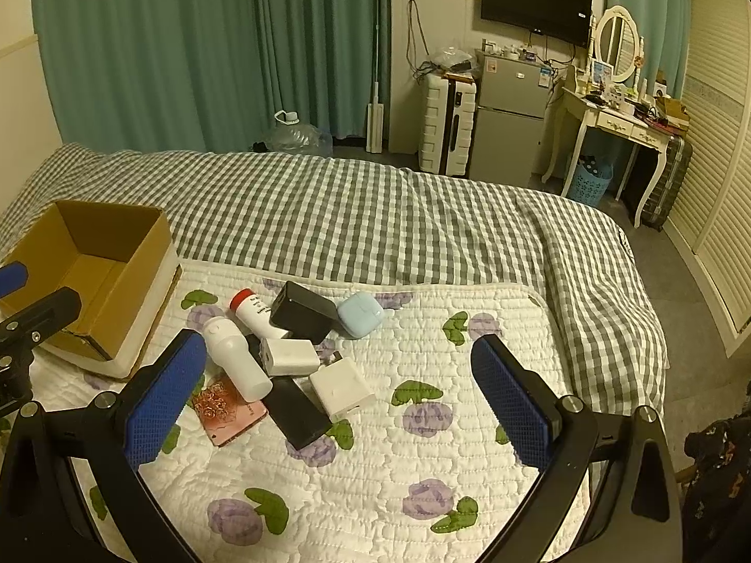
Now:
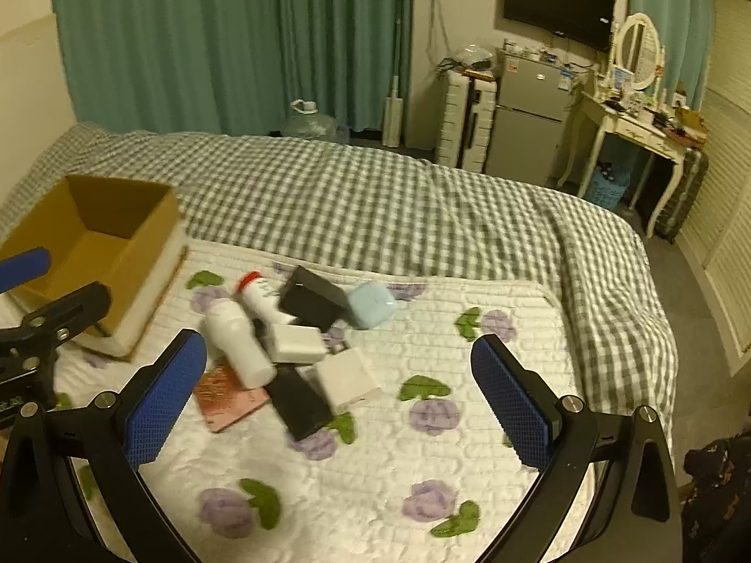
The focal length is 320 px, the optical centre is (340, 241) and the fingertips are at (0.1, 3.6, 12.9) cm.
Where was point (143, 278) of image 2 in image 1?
[139, 300]
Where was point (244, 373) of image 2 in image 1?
[242, 388]
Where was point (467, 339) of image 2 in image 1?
[455, 343]
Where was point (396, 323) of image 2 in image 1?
[385, 331]
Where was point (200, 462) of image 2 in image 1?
[206, 475]
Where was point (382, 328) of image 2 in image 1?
[372, 337]
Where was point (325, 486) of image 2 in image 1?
[327, 491]
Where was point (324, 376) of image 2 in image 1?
[319, 386]
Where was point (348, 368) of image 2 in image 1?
[342, 378]
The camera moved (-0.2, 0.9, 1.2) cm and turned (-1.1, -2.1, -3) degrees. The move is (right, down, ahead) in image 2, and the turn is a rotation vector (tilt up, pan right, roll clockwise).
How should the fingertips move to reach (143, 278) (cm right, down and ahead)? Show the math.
In image 1: (139, 300)
Lens distortion: too large to triangulate
Depth by eye ~ 28.5 cm
Right of the camera ~ -20.5 cm
Down from the camera ~ 3.8 cm
Offset = (right, down, depth) - fingertips = (-20.5, 3.8, 28.5) - (0.1, 3.6, 12.9) = (-20.6, 0.2, 15.6) cm
Between the fingers? no
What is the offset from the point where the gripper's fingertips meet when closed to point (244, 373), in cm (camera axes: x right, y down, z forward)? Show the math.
In image 1: (242, 388)
Lens distortion: too large to triangulate
Depth by eye ~ 26.3 cm
Right of the camera ~ -8.7 cm
Down from the camera ~ 12.0 cm
Offset = (right, down, depth) - fingertips = (-8.7, 12.0, 26.3) - (0.1, 3.6, 12.9) = (-8.8, 8.4, 13.4) cm
Between the fingers? no
